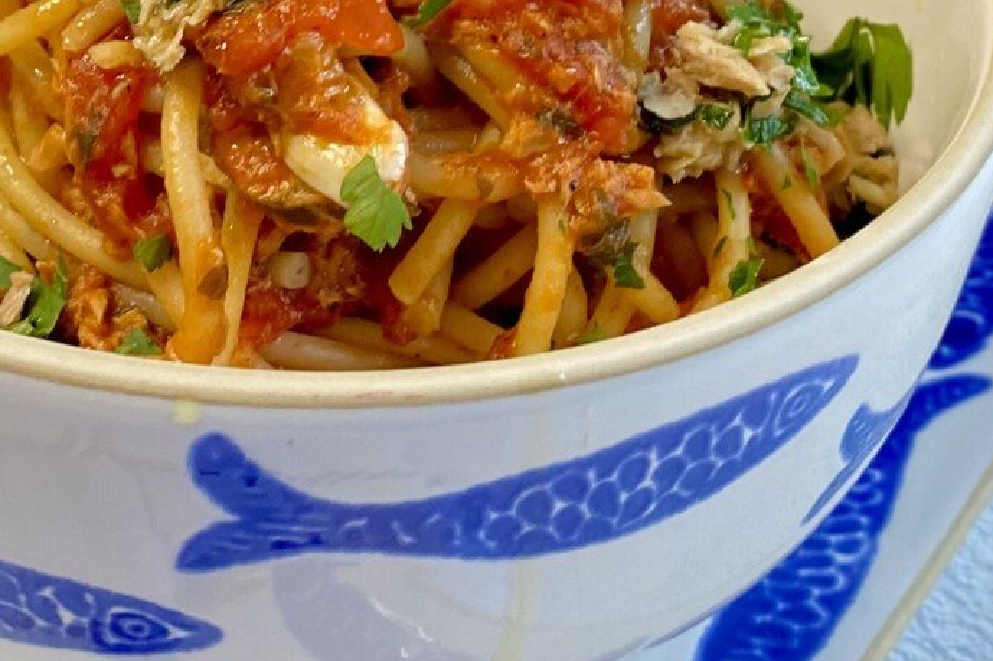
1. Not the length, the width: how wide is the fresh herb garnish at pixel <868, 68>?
0.6 inches
